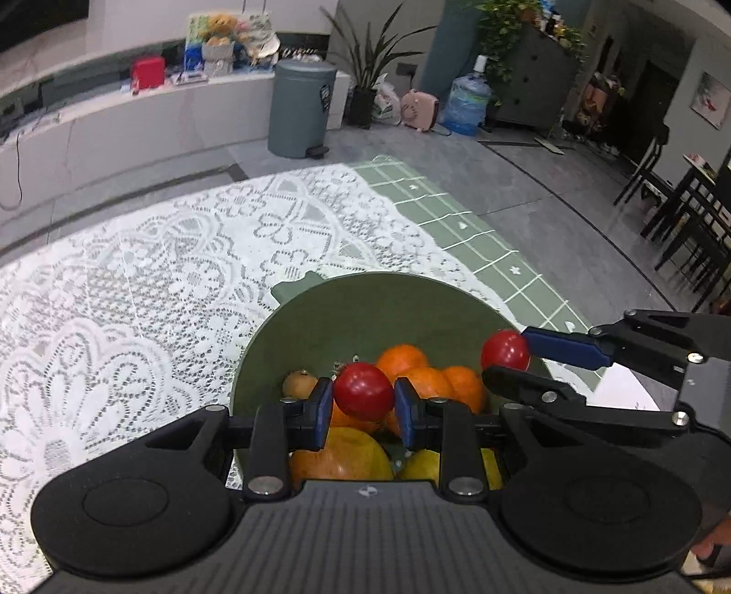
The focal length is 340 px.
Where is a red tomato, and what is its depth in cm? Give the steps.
Pixel: (361, 388)
Endpoints: (341, 372), (386, 414)
Apparent span = √((386 - 341)² + (414 - 372)²) = 62 px
Real span ≈ 2.8 cm
Distance = focal length · real span / apparent span = 340 · 2.8 / 62 = 15.4 cm
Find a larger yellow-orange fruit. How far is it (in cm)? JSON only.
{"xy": [351, 454], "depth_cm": 17.2}
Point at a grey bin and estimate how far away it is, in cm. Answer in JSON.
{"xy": [303, 85], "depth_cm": 109.1}
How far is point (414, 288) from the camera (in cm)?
24.0
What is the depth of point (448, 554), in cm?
4.3
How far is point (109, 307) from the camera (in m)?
0.253
